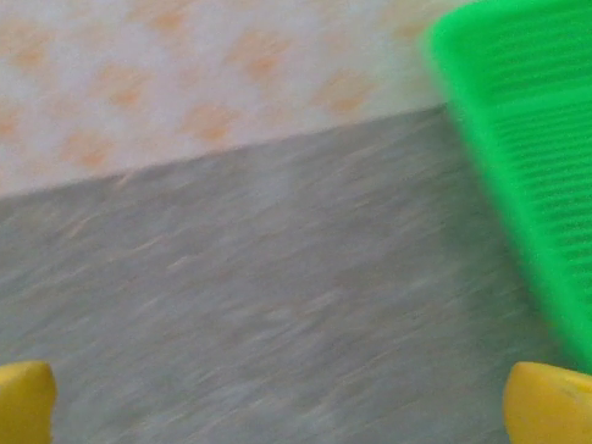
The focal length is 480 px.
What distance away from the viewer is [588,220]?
0.346m

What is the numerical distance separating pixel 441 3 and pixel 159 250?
0.334m

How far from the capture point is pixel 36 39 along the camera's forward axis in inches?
16.72

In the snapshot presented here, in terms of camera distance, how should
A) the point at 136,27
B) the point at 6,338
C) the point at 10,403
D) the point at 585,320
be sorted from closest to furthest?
the point at 10,403 < the point at 585,320 < the point at 6,338 < the point at 136,27

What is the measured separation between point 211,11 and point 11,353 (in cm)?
33.6

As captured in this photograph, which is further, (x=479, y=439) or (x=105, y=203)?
(x=105, y=203)

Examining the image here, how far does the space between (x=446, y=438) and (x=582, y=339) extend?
11.0 cm

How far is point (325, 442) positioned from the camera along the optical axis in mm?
286

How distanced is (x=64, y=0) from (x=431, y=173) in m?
0.356

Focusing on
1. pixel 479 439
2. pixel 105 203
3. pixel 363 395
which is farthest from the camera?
pixel 105 203

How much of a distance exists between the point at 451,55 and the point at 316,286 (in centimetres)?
20.9

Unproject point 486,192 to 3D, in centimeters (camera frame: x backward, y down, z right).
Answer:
(-39.1, -2.5, 15.4)

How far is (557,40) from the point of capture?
42.2cm

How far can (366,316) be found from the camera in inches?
13.29

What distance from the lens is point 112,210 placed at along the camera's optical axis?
0.484 meters

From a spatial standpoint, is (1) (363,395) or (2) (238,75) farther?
(2) (238,75)

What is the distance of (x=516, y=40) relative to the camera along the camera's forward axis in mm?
421

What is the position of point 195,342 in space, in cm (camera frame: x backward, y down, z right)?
(-35.3, 8.9, -7.4)

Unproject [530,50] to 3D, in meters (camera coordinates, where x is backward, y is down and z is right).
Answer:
(-0.426, -0.154, 0.210)

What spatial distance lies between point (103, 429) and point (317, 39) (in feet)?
1.192

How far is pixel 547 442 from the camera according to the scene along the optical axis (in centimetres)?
8.4

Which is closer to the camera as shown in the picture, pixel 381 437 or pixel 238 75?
pixel 381 437

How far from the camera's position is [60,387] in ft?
1.151
